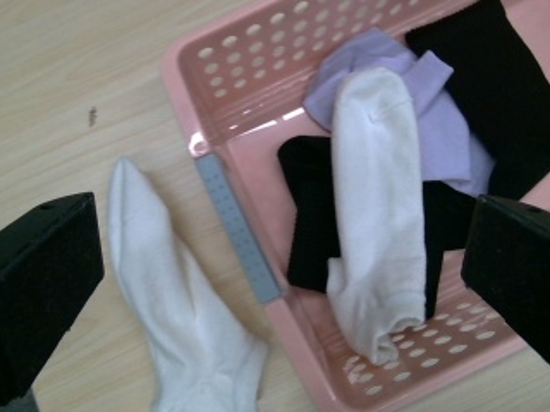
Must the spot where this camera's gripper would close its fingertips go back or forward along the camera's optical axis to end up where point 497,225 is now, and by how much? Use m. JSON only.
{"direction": "back", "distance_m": 0.029}

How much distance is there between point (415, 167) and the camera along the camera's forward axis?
22.7 centimetres

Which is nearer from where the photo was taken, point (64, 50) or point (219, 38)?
point (219, 38)

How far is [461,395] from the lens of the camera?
0.810 ft

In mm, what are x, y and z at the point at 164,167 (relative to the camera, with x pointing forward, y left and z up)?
(274, 83, 29)

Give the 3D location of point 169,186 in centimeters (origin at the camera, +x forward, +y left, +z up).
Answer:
(27.2, 7.8, 1.5)

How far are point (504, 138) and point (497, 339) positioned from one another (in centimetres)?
13.5

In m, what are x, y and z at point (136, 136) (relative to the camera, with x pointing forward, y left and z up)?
(0.278, 0.105, 0.053)

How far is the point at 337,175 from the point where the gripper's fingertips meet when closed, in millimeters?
124

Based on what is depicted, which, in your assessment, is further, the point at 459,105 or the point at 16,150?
the point at 16,150

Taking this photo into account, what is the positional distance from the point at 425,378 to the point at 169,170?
207 millimetres

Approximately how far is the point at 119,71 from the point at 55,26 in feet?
0.230

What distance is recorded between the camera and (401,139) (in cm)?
23.2

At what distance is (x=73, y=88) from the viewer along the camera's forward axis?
286 mm

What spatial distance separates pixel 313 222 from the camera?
0.244 metres

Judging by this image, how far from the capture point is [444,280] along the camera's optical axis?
252 mm

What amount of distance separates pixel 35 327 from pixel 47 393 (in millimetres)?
246

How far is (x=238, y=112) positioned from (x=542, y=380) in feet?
0.891

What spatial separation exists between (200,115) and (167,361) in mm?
157

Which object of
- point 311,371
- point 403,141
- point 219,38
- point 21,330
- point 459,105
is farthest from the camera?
point 459,105

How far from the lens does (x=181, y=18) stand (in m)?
0.292

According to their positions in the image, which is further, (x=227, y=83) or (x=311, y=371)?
(x=227, y=83)

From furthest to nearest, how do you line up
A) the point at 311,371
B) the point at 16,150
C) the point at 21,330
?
1. the point at 16,150
2. the point at 311,371
3. the point at 21,330

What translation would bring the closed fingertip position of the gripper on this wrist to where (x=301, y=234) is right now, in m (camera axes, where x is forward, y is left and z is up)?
(0.132, -0.012, -0.016)

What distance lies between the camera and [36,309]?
66 mm

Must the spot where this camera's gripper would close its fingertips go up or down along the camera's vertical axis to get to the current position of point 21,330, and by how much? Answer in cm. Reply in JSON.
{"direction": "down", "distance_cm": 1.9}

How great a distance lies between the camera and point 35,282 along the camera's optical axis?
0.214 feet
